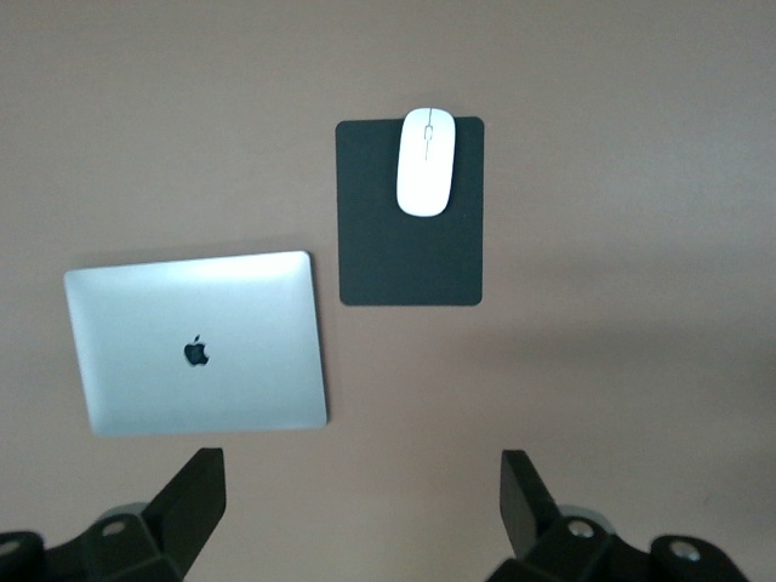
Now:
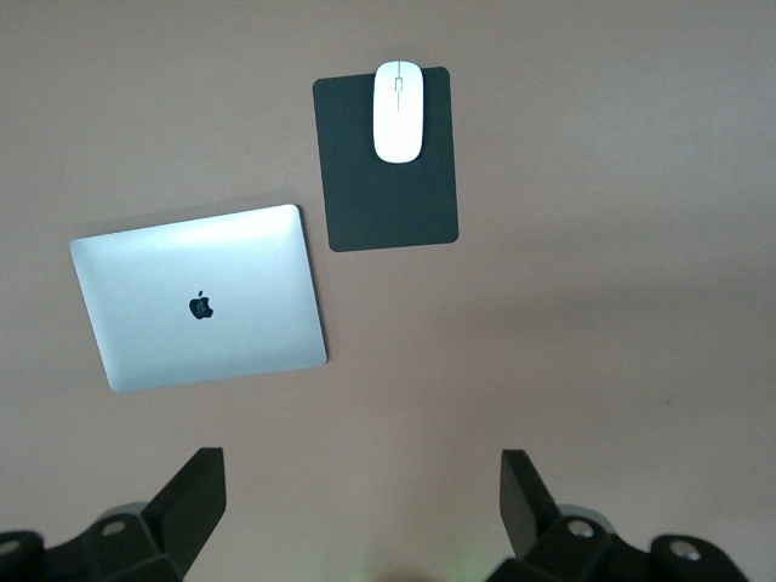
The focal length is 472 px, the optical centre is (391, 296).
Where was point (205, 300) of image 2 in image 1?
[201, 346]
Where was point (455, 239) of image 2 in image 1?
[477, 302]
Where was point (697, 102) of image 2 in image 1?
[758, 173]
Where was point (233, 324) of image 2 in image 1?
[229, 374]
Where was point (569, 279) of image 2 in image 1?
[601, 356]
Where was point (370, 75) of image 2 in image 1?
[398, 121]
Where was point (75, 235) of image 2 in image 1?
[72, 265]
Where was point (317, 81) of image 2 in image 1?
[340, 123]
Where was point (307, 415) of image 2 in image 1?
[300, 479]
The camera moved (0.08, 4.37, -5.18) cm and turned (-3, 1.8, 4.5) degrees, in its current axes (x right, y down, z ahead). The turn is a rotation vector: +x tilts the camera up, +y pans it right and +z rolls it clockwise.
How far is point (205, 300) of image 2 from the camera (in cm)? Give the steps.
Match in image 1: (201, 346)
Lens distortion: small
Without the rotation = (201, 346) rotated by (3, -1.8, -4.5) degrees = (188, 337)
Shift in y = 337 − 300 = 37 px
Pixels from centre = 337 − 296 = 41 px
Depth = (focal length × move down − pixels from centre × move ahead) ÷ shift = (472 × 4.37 − 41 × (-5.18)) ÷ 37 = (2062.64 − (-212.38)) ÷ 37 = 2275.02 ÷ 37 = 61.5 cm
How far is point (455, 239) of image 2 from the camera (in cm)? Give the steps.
Match in image 1: (477, 302)
Lens distortion: small
Without the rotation = (477, 302) rotated by (3, -1.8, -4.5) degrees = (461, 271)
Shift in y = 271 − 239 = 32 px
Pixels from centre = 271 − 296 = -25 px
Depth = (focal length × move down − pixels from centre × move ahead) ÷ shift = (472 × 4.37 − (-25) × (-5.18)) ÷ 32 = (2062.64 − 129.5) ÷ 32 = 1933.14 ÷ 32 = 60.4 cm
